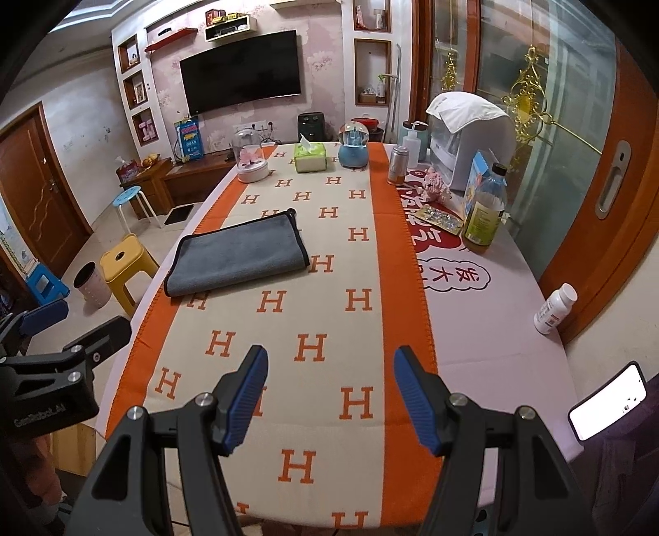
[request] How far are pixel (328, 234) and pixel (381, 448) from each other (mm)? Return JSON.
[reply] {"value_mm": 416}
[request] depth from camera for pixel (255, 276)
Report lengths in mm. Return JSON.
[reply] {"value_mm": 444}
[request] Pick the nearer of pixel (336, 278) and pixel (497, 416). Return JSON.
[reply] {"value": "pixel (497, 416)"}
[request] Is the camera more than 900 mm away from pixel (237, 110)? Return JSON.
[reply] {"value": true}
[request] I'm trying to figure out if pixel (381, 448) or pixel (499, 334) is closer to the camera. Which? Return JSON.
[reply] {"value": "pixel (381, 448)"}
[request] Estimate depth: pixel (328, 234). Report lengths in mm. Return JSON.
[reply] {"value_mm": 533}
